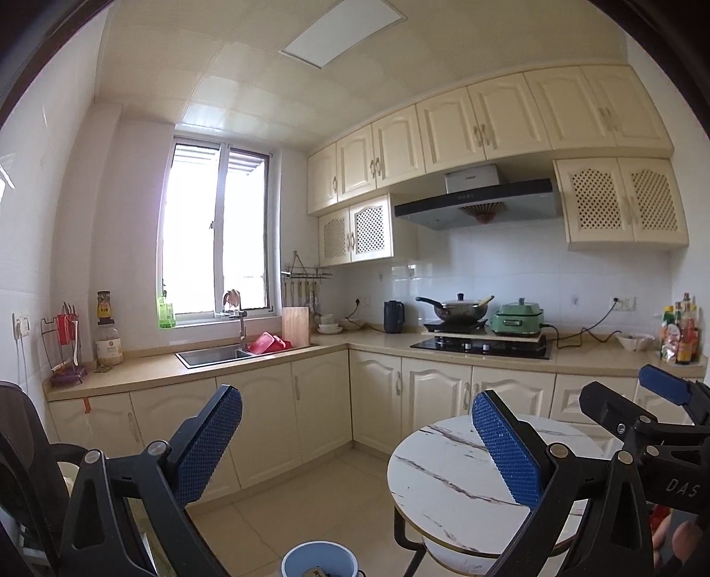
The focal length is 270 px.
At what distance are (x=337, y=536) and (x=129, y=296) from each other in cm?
166.5

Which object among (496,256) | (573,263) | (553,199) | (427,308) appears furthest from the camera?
(427,308)

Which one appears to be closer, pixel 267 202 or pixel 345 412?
pixel 345 412

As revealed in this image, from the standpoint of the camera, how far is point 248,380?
4.104 ft

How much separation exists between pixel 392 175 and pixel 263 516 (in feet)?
6.810

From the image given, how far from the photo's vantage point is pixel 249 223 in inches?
78.75

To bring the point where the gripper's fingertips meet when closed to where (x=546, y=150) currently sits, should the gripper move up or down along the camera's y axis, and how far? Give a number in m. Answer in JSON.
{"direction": "up", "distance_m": 0.797}

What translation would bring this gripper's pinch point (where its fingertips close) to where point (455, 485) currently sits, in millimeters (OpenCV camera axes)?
(165, 258, 249)

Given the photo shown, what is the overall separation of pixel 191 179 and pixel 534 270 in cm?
241.4

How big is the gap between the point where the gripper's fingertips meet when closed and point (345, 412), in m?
1.733

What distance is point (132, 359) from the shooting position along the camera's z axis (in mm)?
1185

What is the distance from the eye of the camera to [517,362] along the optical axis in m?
1.050

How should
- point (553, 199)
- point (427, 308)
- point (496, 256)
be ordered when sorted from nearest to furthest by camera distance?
point (553, 199) → point (496, 256) → point (427, 308)

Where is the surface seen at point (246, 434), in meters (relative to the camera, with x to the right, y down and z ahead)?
(-0.551, 0.621, 1.224)

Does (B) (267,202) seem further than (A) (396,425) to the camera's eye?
Yes

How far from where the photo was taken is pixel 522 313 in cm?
112.4

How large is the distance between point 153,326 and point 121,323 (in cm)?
21.9

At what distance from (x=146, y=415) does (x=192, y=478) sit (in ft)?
3.975

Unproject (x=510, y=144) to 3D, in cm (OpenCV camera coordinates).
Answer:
(77.6, -83.4, 106.7)

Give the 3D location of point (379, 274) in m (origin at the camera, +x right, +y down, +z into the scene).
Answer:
(0.188, -0.294, 2.296)

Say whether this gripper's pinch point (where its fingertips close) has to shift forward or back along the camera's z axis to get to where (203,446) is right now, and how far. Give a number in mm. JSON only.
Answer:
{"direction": "back", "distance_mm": 56}

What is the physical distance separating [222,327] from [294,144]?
5.406 feet

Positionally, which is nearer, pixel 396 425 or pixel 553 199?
pixel 553 199

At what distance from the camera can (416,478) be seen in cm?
41.7

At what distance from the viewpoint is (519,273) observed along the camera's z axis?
1515 millimetres

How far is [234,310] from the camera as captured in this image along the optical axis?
169.6 centimetres

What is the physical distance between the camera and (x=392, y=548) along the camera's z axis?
2.728 ft
